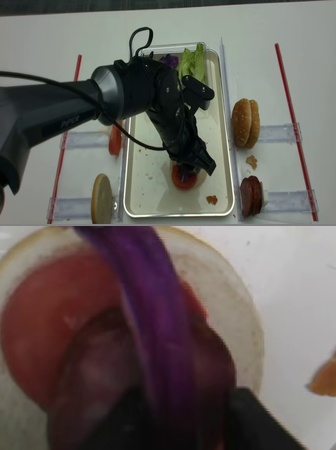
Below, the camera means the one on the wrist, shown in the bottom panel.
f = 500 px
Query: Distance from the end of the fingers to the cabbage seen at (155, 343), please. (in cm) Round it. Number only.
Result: 3
